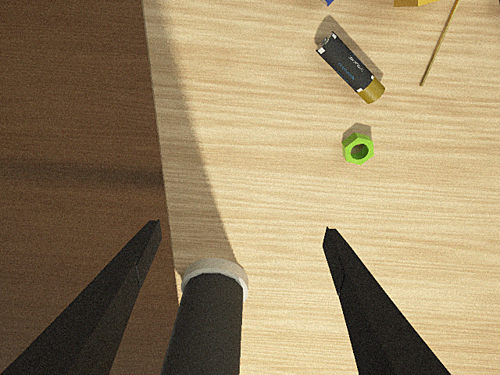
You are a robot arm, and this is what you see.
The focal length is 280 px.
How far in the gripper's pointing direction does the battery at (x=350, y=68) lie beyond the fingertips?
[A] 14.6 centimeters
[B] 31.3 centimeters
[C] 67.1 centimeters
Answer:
[A] 14.6 centimeters
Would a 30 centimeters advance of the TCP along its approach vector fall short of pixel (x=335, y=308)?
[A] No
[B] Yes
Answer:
[A] No
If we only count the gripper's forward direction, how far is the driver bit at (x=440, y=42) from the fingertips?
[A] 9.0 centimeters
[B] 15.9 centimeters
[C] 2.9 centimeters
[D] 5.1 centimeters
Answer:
[B] 15.9 centimeters
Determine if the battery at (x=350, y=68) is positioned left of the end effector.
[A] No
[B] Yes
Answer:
[A] No
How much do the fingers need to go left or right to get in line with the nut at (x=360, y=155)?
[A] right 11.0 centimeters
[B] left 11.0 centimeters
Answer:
[A] right 11.0 centimeters
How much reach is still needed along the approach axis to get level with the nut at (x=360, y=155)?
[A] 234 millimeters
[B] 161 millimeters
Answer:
[B] 161 millimeters
